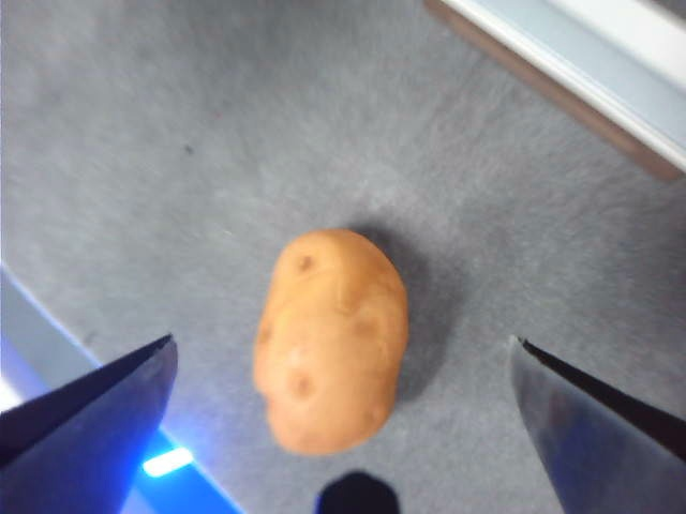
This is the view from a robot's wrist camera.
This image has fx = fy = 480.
the potato at (330, 341) depth (from camera):
181 mm
sensor-to-pixel (543, 372) distance:
97 mm
nearer item, pixel (77, 394) vs pixel (367, 85):
pixel (77, 394)
pixel (343, 92) camera depth:
246 mm
estimated 3D distance, the potato at (330, 341) to pixel (543, 372):
96 mm
distance from camera to pixel (384, 25):
245 mm
pixel (563, 142) distance from viewpoint:
221 mm
